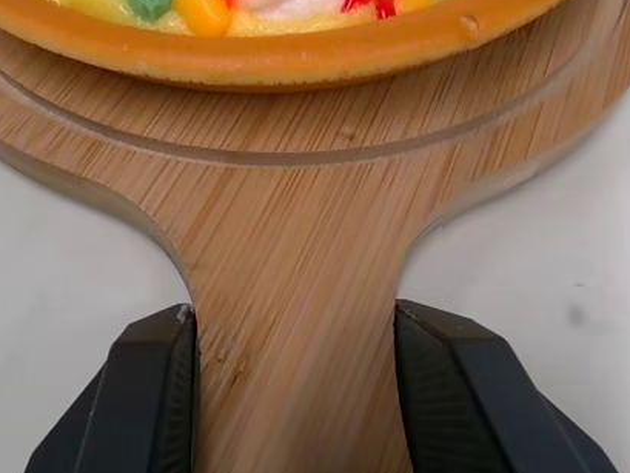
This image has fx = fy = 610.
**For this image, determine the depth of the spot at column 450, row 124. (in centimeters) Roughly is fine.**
About 12 centimetres.

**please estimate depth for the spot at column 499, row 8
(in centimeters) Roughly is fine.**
About 12 centimetres.

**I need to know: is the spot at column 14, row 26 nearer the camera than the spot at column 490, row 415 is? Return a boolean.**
False

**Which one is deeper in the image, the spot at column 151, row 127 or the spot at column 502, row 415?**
The spot at column 151, row 127.

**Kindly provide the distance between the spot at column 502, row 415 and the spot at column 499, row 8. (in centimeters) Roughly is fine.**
About 8 centimetres.

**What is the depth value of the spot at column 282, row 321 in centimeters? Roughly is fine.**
About 10 centimetres.

